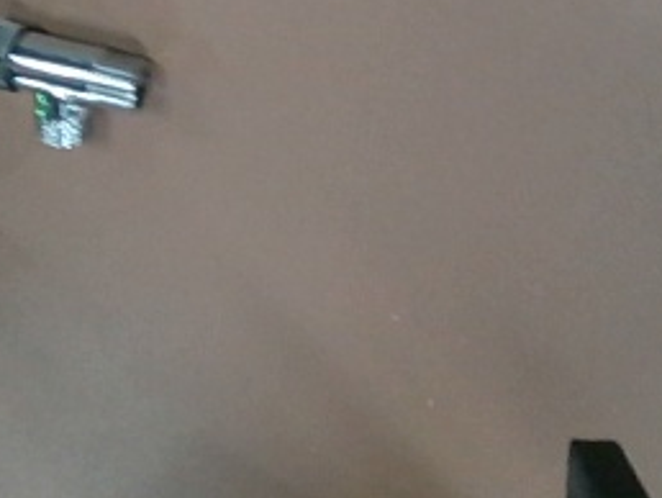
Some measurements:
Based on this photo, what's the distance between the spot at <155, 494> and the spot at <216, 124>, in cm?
20 cm

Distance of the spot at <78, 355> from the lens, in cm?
43 cm

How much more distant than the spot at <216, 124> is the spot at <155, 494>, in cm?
13 cm

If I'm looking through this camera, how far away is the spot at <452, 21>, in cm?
30 cm

